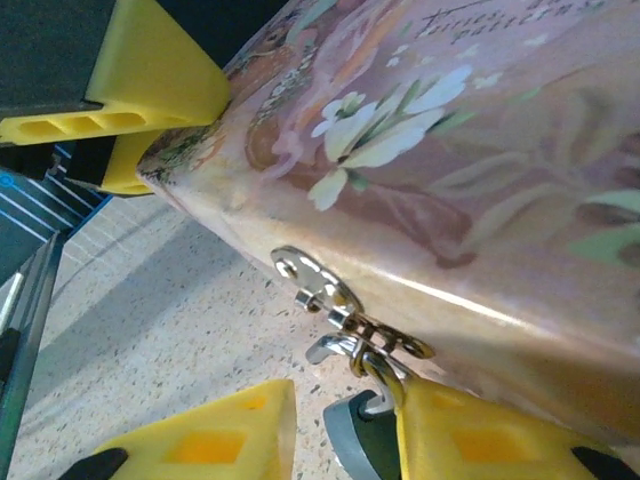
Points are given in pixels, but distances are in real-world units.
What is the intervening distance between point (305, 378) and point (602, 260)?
144 millimetres

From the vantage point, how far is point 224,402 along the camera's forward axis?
8.0 centimetres

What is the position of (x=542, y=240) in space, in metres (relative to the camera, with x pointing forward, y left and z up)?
(0.041, -0.021, 0.000)

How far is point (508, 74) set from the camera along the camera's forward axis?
0.06m

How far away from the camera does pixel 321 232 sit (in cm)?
6.5

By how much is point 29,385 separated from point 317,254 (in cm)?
35.8

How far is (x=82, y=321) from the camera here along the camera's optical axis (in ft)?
1.14

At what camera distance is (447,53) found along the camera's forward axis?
0.07 meters

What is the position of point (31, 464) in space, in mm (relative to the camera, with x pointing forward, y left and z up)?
(258, 163, -127)

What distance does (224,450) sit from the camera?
0.238 ft

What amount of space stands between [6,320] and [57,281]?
77 millimetres

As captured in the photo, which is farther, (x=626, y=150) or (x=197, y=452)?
(x=197, y=452)

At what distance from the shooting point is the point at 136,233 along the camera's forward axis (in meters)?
0.41

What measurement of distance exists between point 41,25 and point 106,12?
0.053ft

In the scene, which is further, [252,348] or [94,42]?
[252,348]

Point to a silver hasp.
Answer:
[314, 278]

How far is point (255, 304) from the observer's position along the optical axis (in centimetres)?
21.9

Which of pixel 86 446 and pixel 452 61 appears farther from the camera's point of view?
pixel 86 446

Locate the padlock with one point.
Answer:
[365, 460]
